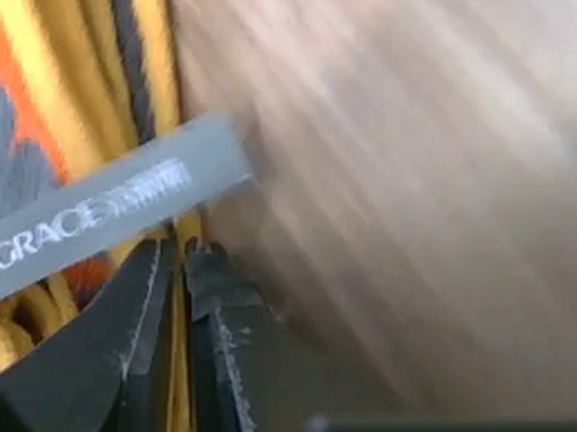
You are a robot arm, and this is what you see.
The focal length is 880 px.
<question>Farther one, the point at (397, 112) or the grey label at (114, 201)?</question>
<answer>the grey label at (114, 201)</answer>
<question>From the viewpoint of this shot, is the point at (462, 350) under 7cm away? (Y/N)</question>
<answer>N</answer>
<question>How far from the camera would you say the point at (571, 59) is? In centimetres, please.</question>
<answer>8.9cm</answer>
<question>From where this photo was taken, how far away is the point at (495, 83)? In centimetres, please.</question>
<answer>9.8cm</answer>
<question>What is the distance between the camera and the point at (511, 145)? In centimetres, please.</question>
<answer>9.8cm</answer>
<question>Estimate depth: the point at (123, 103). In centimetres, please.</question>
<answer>15.8cm</answer>
